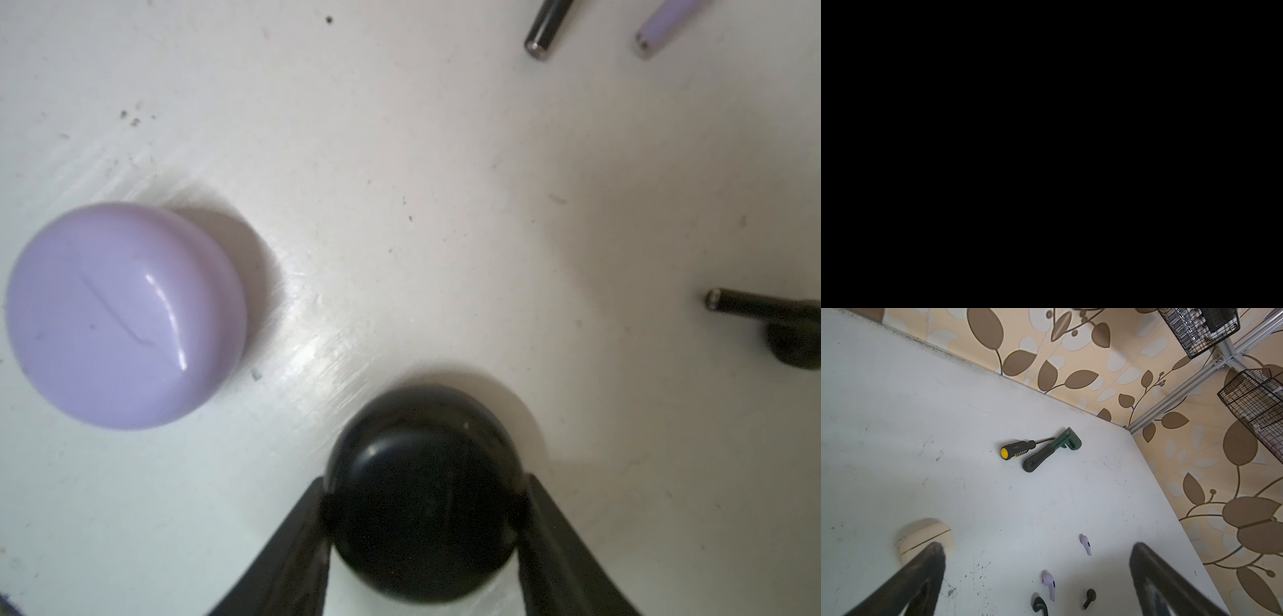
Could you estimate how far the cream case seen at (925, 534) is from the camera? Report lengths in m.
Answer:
0.218 meters
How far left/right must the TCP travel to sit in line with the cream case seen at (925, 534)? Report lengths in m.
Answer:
left 0.128 meters
